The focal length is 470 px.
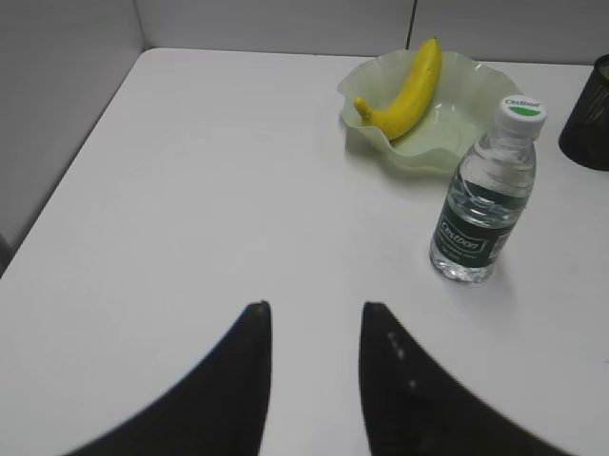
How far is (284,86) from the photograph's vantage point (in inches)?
25.08

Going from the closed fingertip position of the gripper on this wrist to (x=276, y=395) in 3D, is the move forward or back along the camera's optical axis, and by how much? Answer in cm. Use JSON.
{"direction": "forward", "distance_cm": 23.3}

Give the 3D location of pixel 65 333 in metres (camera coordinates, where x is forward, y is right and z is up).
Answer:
(0.385, -0.196, -0.101)

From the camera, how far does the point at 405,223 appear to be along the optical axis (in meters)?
0.471

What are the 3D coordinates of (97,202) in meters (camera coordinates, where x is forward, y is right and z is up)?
(0.486, -0.214, 0.008)

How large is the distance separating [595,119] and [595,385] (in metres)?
0.283

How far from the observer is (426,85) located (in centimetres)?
56.5

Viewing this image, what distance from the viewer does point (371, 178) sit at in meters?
0.516

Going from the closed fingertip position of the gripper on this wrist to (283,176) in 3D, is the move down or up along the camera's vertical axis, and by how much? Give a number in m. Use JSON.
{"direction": "up", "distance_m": 0.073}

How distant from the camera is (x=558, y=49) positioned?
0.679m

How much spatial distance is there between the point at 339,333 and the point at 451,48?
0.487m

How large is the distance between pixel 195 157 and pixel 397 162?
8.98 inches

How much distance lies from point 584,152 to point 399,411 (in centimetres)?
54.6

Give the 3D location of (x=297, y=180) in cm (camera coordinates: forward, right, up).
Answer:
(51.3, -0.8, 3.3)

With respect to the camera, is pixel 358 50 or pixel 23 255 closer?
pixel 23 255

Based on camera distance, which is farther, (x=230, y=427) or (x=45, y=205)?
(x=45, y=205)

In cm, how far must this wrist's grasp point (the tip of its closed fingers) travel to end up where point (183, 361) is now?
28.2

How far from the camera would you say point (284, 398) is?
1.153ft

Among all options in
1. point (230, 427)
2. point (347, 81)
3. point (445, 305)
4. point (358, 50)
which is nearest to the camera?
point (230, 427)

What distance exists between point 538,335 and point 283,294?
215 mm

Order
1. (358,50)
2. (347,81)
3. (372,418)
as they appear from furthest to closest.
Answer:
(358,50) > (347,81) > (372,418)

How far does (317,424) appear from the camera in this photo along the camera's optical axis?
0.340 metres

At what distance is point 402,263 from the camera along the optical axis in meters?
0.438

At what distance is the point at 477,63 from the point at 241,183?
32.6 centimetres

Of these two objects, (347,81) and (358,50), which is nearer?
(347,81)

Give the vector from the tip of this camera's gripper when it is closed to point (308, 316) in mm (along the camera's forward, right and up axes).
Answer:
(278, 0, -56)

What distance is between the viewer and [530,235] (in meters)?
0.463
